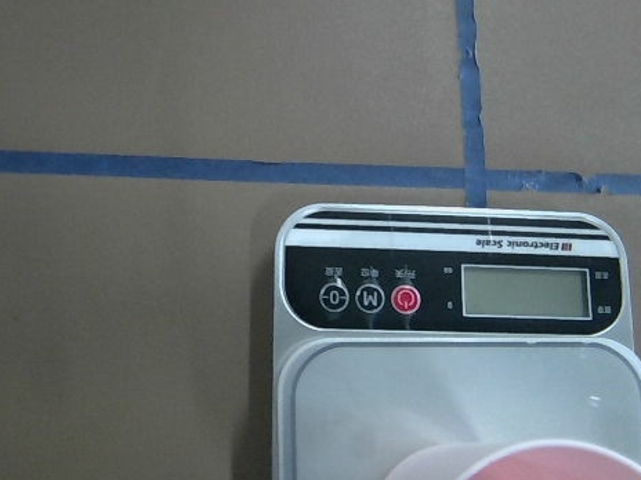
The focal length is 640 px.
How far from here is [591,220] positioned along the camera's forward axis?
0.920 ft

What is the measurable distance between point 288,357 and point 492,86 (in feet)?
0.53

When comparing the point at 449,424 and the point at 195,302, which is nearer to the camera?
the point at 449,424

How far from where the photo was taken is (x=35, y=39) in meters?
0.28

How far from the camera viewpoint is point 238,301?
273 millimetres

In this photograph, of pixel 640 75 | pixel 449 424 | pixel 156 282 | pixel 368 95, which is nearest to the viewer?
pixel 449 424

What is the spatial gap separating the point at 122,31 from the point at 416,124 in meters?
0.14

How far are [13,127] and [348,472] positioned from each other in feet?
0.66

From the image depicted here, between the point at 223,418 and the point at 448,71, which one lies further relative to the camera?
the point at 448,71

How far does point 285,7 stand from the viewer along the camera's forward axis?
0.30 metres

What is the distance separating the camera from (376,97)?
300 millimetres

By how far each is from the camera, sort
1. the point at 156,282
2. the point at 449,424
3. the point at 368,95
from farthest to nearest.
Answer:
the point at 368,95 → the point at 156,282 → the point at 449,424

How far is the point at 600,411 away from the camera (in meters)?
0.26

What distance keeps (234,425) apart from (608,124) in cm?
22.2

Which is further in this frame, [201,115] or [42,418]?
[201,115]

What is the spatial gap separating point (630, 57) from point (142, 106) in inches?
9.23

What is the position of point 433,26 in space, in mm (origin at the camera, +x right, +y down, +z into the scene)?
(53, -101, 311)

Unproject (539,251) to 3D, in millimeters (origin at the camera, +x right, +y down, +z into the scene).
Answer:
(91, 5, 275)

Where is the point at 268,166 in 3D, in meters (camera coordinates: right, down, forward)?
(-0.023, -0.033, 0.287)

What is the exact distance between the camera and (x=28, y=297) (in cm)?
26.1

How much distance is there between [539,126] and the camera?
310mm

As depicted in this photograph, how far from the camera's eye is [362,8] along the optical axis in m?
0.31

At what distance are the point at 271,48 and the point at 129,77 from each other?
0.217 ft
